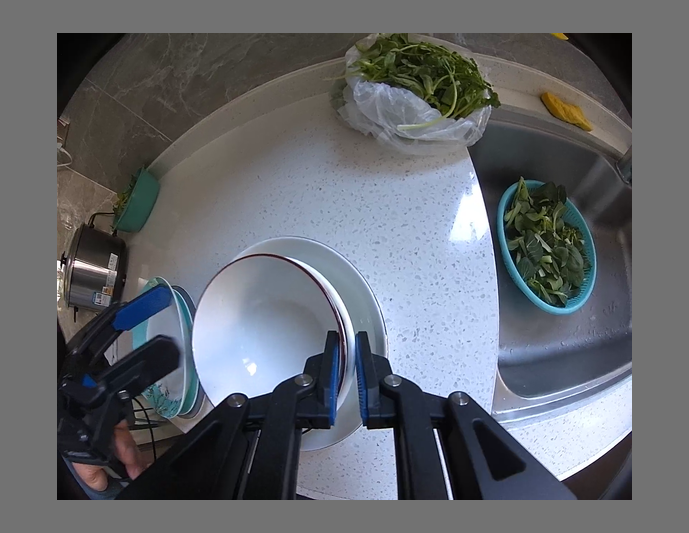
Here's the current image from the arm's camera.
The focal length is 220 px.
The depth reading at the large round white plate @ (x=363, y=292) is 142mm.
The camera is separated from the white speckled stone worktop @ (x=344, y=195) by 222mm.
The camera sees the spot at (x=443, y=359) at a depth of 165mm.
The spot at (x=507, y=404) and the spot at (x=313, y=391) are 222mm apart.
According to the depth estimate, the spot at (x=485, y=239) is 172mm from the camera.
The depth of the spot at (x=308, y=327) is 146mm.
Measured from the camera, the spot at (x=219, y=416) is 54mm away.
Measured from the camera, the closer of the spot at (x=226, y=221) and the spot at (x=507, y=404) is the spot at (x=507, y=404).
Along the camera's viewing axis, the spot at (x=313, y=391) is 74mm out.
